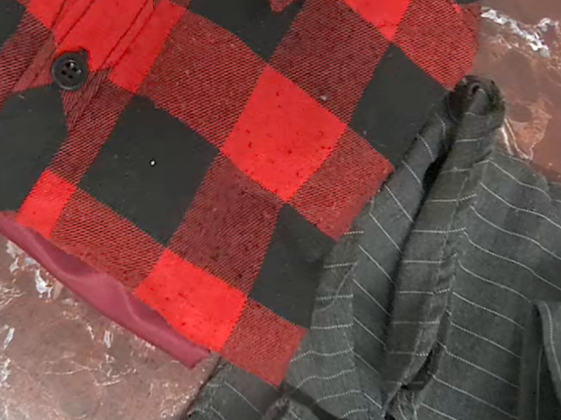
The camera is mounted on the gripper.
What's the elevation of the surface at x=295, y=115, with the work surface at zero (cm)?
5.8 cm
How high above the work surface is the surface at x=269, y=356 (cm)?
5.0 cm
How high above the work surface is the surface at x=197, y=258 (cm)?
5.7 cm
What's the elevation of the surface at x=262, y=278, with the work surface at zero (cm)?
5.1 cm
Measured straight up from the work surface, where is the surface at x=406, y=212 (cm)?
3.7 cm
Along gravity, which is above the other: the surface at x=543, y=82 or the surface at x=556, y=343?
the surface at x=556, y=343
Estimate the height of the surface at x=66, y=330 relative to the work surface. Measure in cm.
0.0 cm
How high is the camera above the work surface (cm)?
27.4 cm
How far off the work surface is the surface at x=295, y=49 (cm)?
6.0 cm
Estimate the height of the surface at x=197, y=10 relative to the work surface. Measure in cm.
6.3 cm
